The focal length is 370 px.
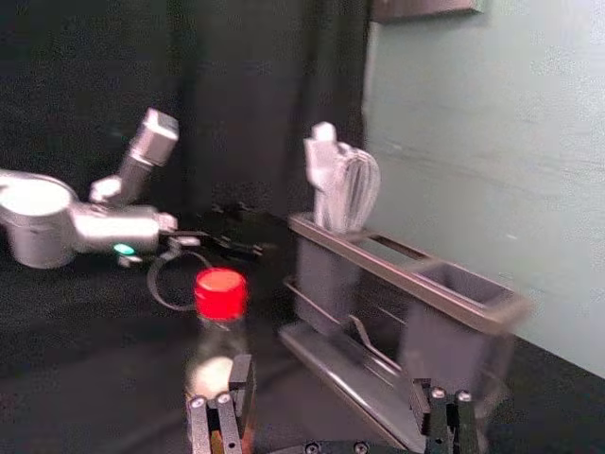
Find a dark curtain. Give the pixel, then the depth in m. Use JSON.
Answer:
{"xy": [190, 105], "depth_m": 0.839}

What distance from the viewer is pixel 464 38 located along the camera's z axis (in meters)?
0.780

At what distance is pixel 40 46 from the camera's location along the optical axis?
67.9 cm

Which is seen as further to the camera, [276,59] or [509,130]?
[276,59]

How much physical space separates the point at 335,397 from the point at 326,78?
79.9 centimetres

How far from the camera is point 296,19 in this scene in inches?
34.26

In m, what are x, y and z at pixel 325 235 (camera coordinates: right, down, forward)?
(0.023, 0.008, 0.363)

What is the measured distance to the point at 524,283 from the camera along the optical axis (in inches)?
30.68

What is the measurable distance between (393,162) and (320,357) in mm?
683

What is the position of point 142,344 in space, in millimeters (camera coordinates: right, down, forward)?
(-187, 137, 434)

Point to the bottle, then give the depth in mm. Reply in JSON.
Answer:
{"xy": [219, 326], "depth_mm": 242}

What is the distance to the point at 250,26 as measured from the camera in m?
0.834

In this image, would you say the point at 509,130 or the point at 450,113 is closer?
the point at 509,130

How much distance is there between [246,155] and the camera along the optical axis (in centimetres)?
94.6

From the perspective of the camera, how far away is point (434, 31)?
828 millimetres

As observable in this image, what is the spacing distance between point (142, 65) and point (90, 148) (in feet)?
0.668

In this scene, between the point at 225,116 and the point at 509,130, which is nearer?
the point at 509,130

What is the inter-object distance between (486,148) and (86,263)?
0.799 m

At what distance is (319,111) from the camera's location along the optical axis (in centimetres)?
98.0
